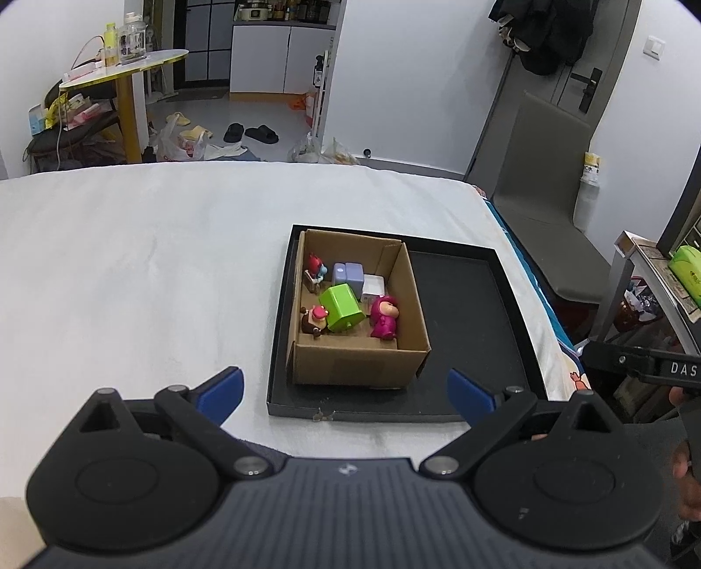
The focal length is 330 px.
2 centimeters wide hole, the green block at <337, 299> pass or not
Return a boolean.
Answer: False
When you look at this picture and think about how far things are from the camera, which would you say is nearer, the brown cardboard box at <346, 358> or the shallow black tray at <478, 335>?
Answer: brown cardboard box
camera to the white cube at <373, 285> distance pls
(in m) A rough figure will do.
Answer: 0.50
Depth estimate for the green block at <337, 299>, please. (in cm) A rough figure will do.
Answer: 43
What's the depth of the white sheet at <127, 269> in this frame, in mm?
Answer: 484
